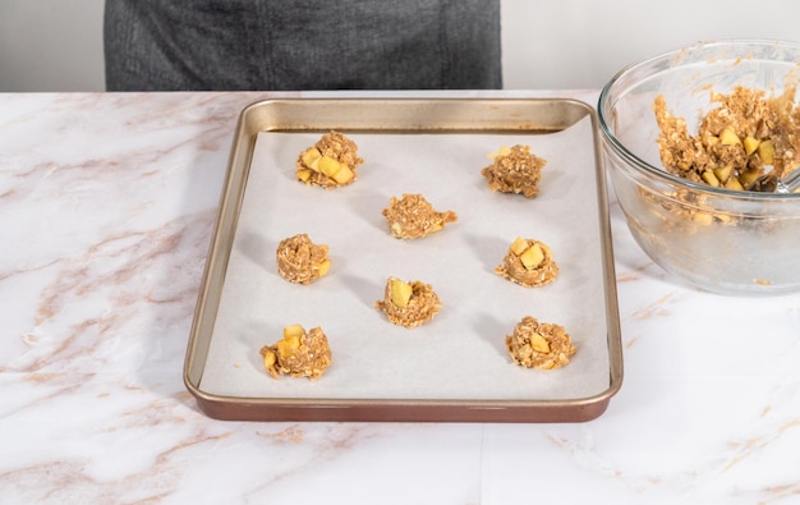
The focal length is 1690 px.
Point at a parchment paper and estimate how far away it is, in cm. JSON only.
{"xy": [431, 261], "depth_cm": 138.7}
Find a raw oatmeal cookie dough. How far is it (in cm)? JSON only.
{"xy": [414, 217], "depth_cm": 138.9}
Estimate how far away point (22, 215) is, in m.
1.485
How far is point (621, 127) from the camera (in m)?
1.419
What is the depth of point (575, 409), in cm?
124.5
